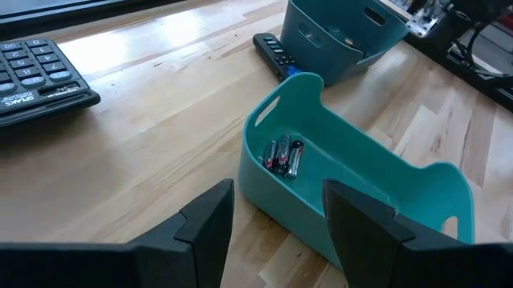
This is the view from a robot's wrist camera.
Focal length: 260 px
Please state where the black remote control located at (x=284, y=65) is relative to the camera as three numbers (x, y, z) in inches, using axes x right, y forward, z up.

(1.5, 14.9, 4.7)

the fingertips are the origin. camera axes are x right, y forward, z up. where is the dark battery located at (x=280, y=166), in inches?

(0.6, 6.8, -0.1)

